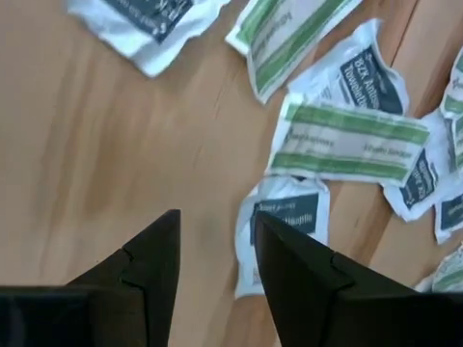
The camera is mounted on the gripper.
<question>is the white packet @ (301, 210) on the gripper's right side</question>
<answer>Yes.</answer>
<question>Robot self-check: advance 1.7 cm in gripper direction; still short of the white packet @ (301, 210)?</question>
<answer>Yes.</answer>
